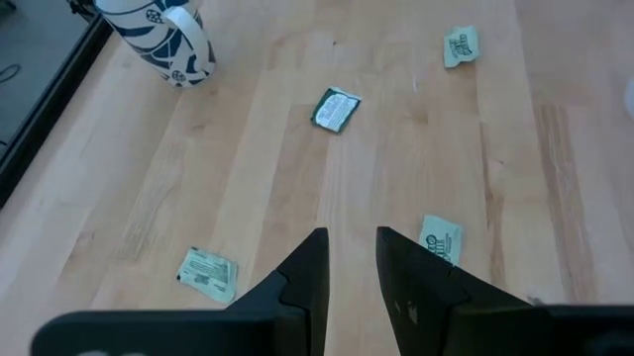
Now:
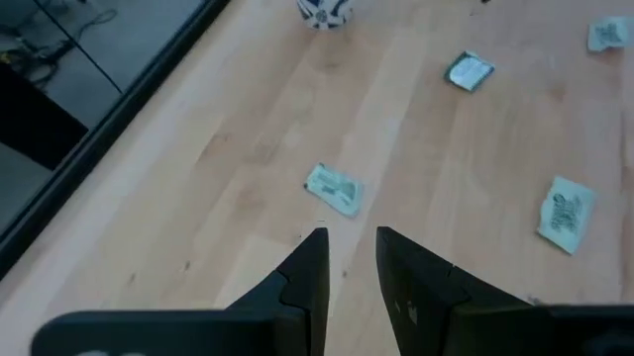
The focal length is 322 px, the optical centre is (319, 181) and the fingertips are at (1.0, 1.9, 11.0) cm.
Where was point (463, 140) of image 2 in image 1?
[335, 190]
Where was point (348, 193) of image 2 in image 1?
[223, 278]
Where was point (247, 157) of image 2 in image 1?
[116, 253]
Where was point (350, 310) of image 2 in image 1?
out of view
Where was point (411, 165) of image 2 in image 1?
[285, 230]
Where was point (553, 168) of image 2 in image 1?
[423, 205]
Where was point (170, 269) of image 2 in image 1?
out of view
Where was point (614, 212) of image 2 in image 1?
[483, 243]
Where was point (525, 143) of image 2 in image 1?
[395, 182]
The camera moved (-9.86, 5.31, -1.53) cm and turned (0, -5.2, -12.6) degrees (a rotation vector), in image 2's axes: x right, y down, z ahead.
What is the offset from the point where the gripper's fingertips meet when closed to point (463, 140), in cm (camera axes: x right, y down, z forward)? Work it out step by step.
Same point in image 1: (335, 190)
Lens distortion: small
With the camera's turn undone = (335, 190) rotated by (0, 5.2, 12.6) degrees = (362, 197)
Parallax in x = 362 - 463 = -101 px
Pixels from centre = 362 - 319 = 43 px
Depth = (focal length × move right - pixels from centre × move ahead) / parallax = (322 × (-9.86) - 43 × (-1.53)) / (-101) = (-3174.92 - (-65.79)) / (-101) = -3109.13 / (-101) = 30.8 cm
Right of the camera = (x - centre x) × depth / focal length = (463 - 319) × 30.8 / 322 = 13.8 cm
Down from the camera = (y - centre y) × depth / focal length = (140 - 181) × 30.8 / 322 = -3.9 cm
Offset = (right, down, depth) - fingertips = (13.8, -3.9, 30.8) - (1.0, 1.9, 11.0) = (12.8, -5.8, 19.8) cm
Is that point where the fingertips would close? no
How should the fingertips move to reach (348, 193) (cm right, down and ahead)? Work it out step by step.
Same point in image 1: (223, 278)
Lens distortion: small
With the camera's turn undone = (223, 278) rotated by (0, 5.2, 12.6) degrees = (236, 256)
Parallax in x = 236 - 348 = -112 px
Pixels from centre = 236 - 319 = -83 px
Depth = (focal length × move right - pixels from centre × move ahead) / parallax = (322 × (-9.86) - (-83) × (-1.53)) / (-112) = (-3174.92 - 126.99) / (-112) = -3301.91 / (-112) = 29.5 cm
Right of the camera = (x - centre x) × depth / focal length = (348 - 319) × 29.5 / 322 = 2.7 cm
Down from the camera = (y - centre y) × depth / focal length = (193 - 181) × 29.5 / 322 = 1.1 cm
Offset = (right, down, depth) - fingertips = (2.7, 1.1, 29.5) - (1.0, 1.9, 11.0) = (1.7, -0.8, 18.5) cm
Is that point where the fingertips would close? no
